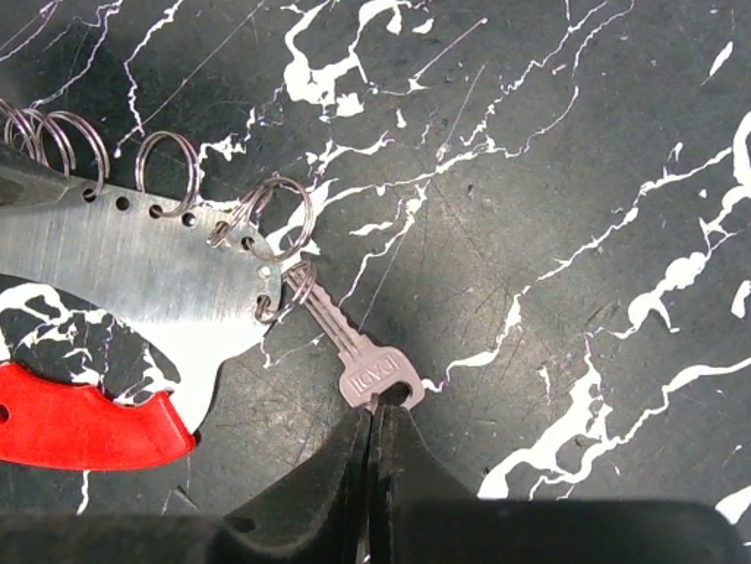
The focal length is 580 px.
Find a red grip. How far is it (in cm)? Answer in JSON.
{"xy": [2, 412], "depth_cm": 17.6}
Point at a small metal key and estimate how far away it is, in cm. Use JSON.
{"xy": [376, 368], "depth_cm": 17.2}
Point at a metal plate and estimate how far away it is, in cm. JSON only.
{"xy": [185, 293], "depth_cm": 17.0}
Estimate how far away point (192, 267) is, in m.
0.169
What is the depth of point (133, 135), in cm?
16.8
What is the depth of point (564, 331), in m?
0.172
